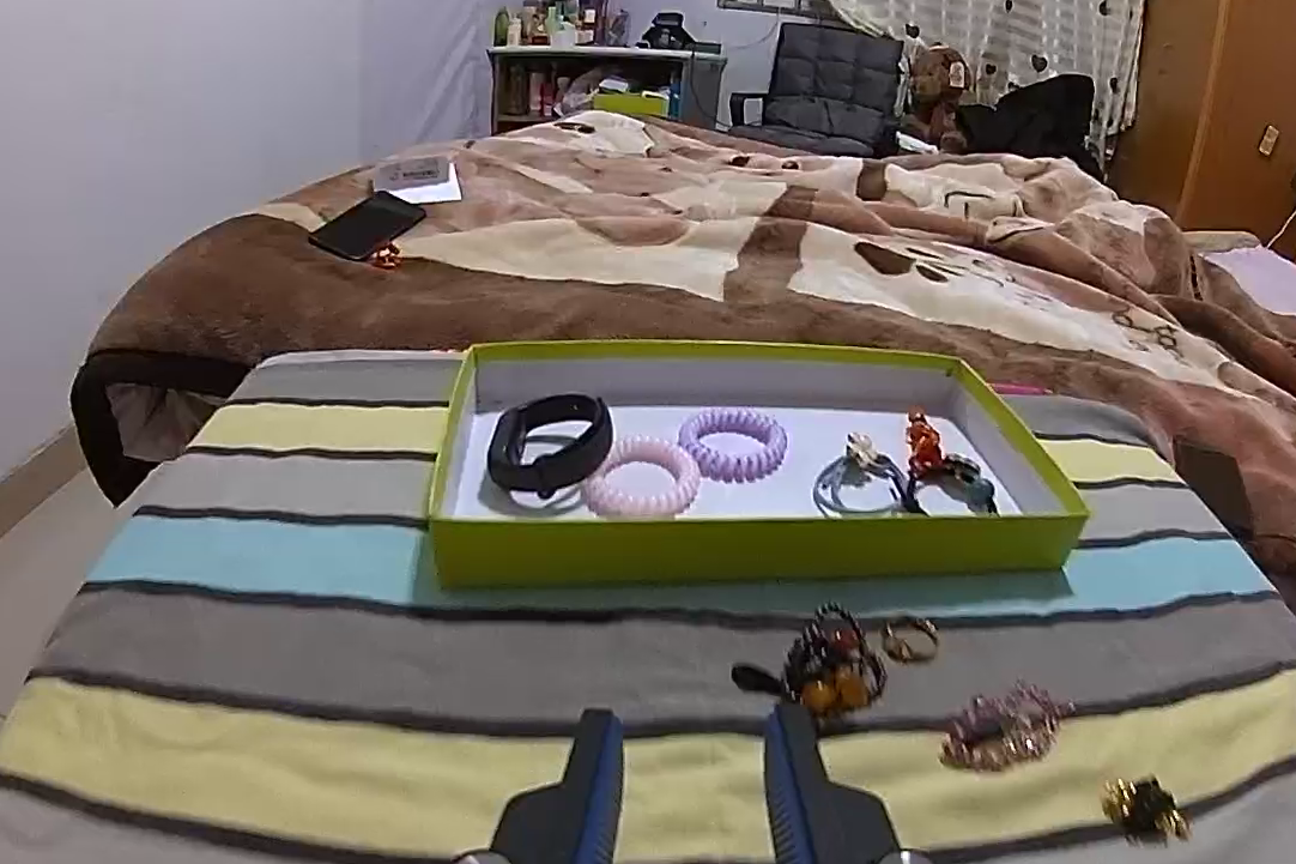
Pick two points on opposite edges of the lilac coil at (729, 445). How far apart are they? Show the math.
Actual size ≈ 5.0 cm
Edges: (680, 445), (786, 445)
Size in pixels = 786 - 680 = 106 px
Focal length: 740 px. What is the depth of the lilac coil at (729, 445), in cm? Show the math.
Distance from the camera = focal length · actual size / size in pixels = 740 · 5.0 / 106 = 34.9 cm
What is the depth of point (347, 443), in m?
0.335
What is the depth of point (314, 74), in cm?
140.1
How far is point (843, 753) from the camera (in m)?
0.223
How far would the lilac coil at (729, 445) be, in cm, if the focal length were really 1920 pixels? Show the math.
Distance from the camera = focal length · actual size / size in pixels = 1920 · 5.0 / 106 = 90.6 cm
